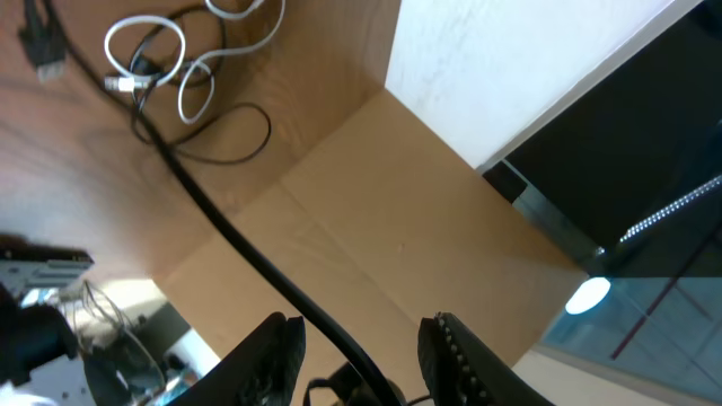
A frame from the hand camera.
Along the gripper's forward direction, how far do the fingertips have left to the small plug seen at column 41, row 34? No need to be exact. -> 10in
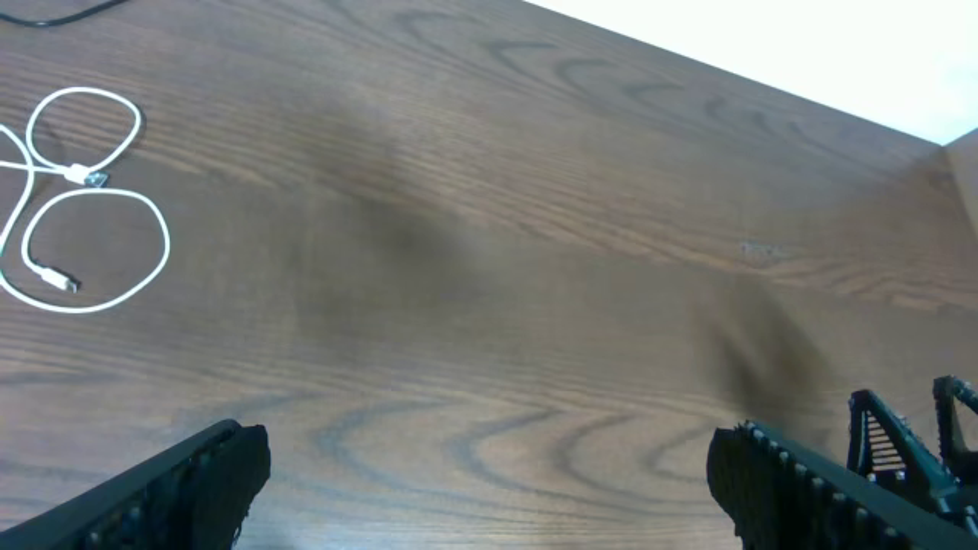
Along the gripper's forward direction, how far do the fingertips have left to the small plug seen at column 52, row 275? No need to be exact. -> 10in
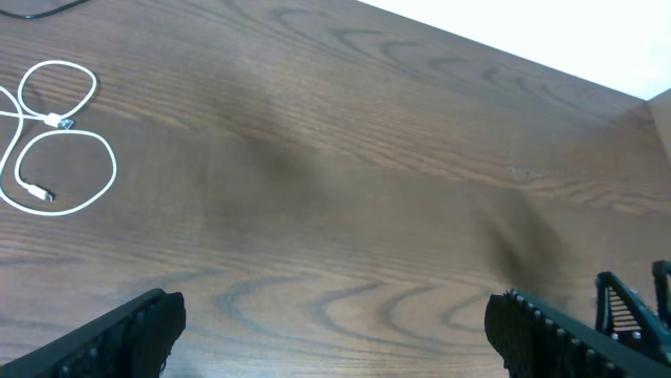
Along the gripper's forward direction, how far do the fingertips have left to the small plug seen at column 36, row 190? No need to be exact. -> 10in
